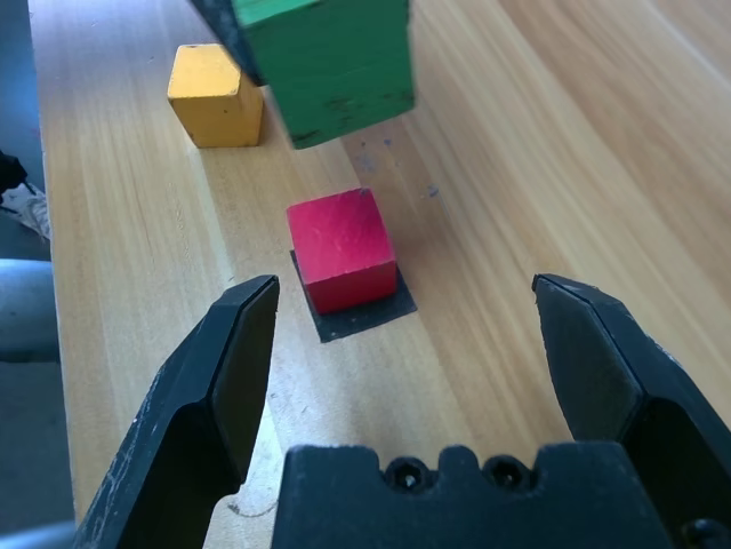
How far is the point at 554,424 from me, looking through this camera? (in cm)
It's 19.9 centimeters away.

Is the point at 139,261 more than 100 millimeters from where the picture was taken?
Yes.

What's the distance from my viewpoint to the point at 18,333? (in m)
Around 0.415 meters.

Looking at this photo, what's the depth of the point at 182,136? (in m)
Its depth is about 0.285 meters.

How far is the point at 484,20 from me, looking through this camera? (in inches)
About 12.1 inches from the camera.

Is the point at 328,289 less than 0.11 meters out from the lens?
No.

